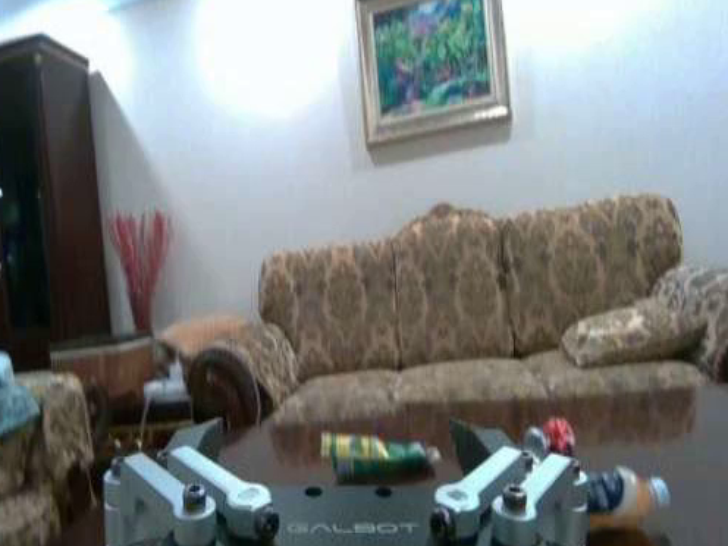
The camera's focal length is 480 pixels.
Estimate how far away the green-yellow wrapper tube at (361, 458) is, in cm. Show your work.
Real span ≈ 23.5 cm
Opposite edges: (321, 455), (430, 464)
Span in the image = sqrt((430 - 321)^2 + (464 - 455)^2) = 109 px
Distance = focal length * real span / span in the image = 480 * 23.5 / 109 = 103.5 cm
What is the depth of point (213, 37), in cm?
298.0
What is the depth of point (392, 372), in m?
2.313
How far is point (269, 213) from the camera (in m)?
2.912
